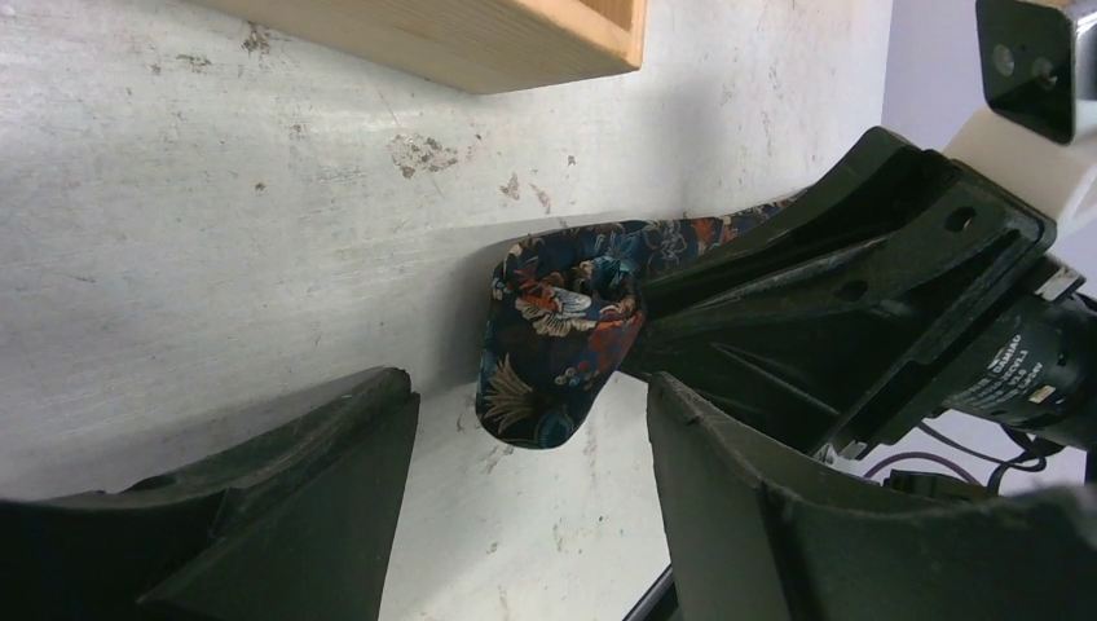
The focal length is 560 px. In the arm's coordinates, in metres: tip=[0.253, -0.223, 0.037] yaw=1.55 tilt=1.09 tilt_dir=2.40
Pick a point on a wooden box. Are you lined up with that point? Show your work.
Wooden box: pixel (485, 45)
Spot straight below the gripper: (526, 380)
Gap right in the picture ≈ -0.019 m
Gap up in the picture ≈ 0.079 m
Picture right, in the arm's axes = (cos(yaw), sin(yaw)) = (cos(1.55), sin(1.55)) = (0.021, 1.000)
Picture up, in the arm's axes = (-sin(yaw), cos(yaw)) = (-1.000, 0.021)
Move = gap right × picture right + gap up × picture up = -0.019 × (0.021, 1.000) + 0.079 × (-1.000, 0.021) = (-0.079, -0.017) m
Goal = tip + move = (0.253, -0.223) + (-0.079, -0.017) = (0.174, -0.240) m
Length of the move = √((-0.079)² + (-0.017)²) = 0.081 m
Lined up (within 0.02 m)? 0.081 ≥ 0.02, so no
